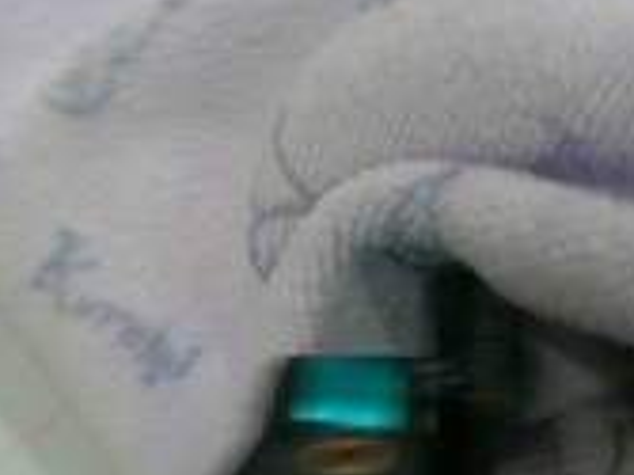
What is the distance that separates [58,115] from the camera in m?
0.153

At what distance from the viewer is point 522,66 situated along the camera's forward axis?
9.3cm

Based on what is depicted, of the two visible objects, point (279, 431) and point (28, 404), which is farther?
point (28, 404)

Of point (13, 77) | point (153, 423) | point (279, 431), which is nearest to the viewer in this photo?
point (279, 431)

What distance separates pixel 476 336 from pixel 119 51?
3.75 inches

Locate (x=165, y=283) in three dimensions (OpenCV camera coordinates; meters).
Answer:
(-0.021, 0.007, 0.124)

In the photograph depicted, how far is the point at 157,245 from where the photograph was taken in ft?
0.425

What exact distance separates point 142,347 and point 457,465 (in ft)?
0.178

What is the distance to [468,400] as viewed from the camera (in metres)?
0.077

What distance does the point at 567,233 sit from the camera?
8.0cm

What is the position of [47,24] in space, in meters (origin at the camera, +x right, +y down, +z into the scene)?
(-0.051, -0.041, 0.178)

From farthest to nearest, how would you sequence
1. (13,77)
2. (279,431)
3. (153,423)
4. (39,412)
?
(13,77)
(39,412)
(153,423)
(279,431)

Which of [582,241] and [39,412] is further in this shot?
[39,412]

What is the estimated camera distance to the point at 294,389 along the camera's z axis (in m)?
0.080

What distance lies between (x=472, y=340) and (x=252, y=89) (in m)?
0.070

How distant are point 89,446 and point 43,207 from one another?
0.043 metres

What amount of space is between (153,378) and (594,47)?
2.69 inches

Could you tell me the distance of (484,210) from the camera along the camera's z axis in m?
0.085

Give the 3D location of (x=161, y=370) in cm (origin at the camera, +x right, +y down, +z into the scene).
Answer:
(-1.9, 1.7, 11.2)

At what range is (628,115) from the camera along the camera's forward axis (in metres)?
0.086

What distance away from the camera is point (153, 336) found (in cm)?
11.7

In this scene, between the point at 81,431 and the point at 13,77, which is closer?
the point at 81,431

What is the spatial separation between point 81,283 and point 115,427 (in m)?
0.028
